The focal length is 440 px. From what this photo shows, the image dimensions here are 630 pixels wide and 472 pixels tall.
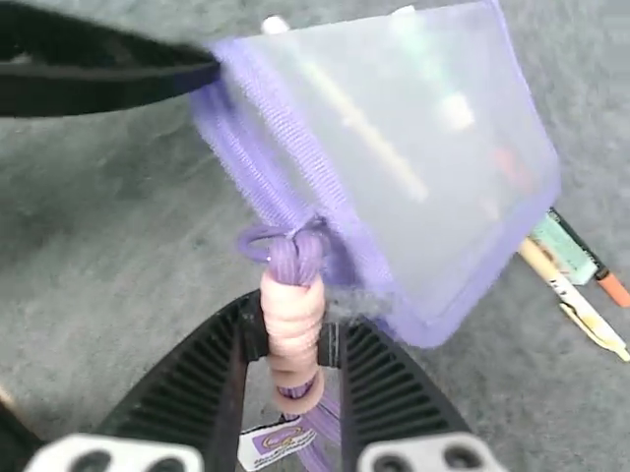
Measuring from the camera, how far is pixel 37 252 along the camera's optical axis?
240mm

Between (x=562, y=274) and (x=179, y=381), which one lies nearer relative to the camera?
(x=179, y=381)

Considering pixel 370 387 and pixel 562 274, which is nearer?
pixel 370 387

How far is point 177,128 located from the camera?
25.7 cm

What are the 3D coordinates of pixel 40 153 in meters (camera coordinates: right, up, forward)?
(-0.155, 0.045, 0.243)

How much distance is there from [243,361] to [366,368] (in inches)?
1.25

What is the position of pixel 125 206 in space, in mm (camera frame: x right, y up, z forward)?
(-111, 17, 249)

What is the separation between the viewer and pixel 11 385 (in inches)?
9.18

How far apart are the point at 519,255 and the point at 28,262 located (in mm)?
291

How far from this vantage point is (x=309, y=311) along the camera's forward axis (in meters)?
0.115

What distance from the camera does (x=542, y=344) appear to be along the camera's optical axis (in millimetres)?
289

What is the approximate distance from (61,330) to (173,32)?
0.589 feet

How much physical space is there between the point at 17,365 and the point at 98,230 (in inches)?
3.22

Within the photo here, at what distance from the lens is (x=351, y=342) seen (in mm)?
112

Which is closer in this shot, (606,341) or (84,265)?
(84,265)

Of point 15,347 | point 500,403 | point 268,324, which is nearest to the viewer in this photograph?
point 268,324

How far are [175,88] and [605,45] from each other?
0.323m

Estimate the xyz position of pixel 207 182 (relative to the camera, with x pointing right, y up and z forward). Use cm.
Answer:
(-6.8, 3.2, 25.8)

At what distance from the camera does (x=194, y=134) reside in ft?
0.848

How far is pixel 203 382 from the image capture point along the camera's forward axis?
94 millimetres

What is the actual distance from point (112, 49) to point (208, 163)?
0.138 meters

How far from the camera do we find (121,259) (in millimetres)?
247

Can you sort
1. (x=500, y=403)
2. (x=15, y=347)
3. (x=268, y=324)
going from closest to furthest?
(x=268, y=324) < (x=15, y=347) < (x=500, y=403)
